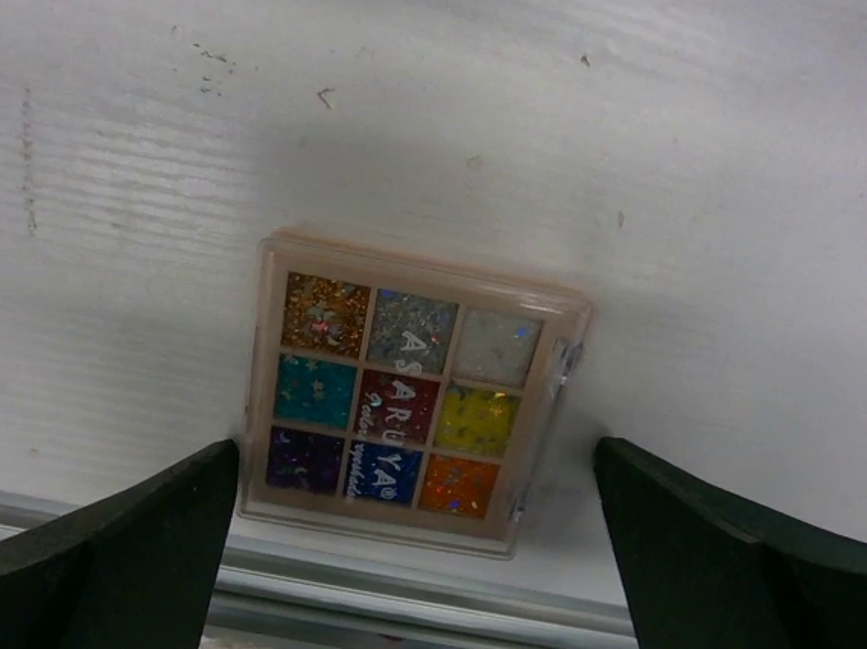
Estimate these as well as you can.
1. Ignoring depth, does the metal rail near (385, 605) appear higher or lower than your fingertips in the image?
Lower
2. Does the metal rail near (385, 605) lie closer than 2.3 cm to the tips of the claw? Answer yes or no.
No
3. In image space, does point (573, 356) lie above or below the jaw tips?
Above
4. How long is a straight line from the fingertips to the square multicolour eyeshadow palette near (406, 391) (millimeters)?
21 mm
